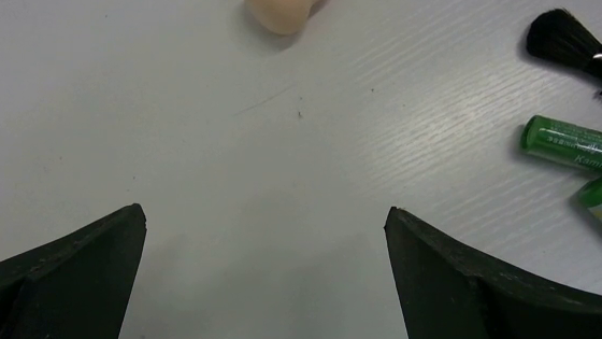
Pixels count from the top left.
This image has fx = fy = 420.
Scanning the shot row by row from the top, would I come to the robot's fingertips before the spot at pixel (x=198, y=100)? No
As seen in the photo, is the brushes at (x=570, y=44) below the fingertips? No
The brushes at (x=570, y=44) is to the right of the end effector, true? Yes
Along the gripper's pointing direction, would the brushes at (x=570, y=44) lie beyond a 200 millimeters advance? No
